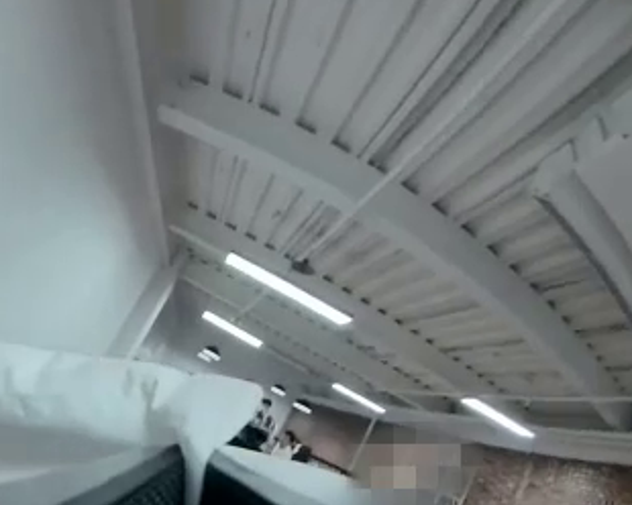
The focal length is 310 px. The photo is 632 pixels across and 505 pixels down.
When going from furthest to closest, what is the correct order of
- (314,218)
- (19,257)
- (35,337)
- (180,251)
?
(180,251) → (314,218) → (35,337) → (19,257)

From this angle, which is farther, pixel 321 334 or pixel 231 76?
pixel 321 334

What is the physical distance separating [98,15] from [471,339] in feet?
13.565

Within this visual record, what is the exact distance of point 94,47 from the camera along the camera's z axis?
106.9cm

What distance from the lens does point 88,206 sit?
165.7 centimetres

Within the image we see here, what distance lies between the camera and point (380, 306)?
3.754 meters

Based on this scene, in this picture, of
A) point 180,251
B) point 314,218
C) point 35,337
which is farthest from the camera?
point 180,251

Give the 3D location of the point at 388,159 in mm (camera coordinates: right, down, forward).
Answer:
(461, -569, 2009)

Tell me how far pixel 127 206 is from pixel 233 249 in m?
1.400

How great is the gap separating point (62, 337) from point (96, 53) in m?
2.300

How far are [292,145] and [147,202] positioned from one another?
5.273 ft

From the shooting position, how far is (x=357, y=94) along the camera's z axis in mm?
1695

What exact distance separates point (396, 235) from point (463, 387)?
3070 mm

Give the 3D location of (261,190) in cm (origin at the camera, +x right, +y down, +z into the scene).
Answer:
(-45.1, -55.1, 269.9)

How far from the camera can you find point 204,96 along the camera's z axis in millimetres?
1816

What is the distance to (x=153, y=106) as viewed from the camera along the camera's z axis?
1.667 meters

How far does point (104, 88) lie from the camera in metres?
1.289

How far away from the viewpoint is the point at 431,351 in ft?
12.945

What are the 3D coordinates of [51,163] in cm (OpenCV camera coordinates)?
(-125.4, -50.9, 113.6)

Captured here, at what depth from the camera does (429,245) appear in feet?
6.669

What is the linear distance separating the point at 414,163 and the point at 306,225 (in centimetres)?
121.5

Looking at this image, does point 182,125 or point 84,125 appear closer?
point 84,125

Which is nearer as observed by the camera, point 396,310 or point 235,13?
point 235,13
